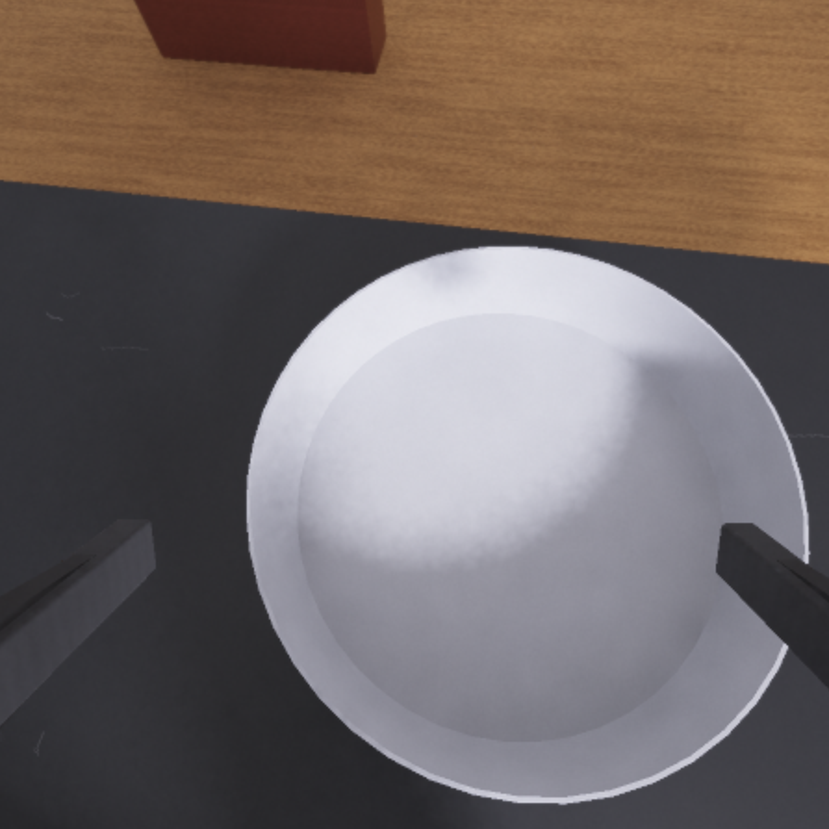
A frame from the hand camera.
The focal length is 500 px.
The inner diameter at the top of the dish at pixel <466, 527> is 144 millimetres.
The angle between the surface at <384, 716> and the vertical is 7°.
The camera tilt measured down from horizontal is 68°.
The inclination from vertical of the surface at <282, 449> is 5°.
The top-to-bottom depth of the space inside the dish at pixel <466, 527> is 33 millimetres.
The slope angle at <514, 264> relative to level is 88°.
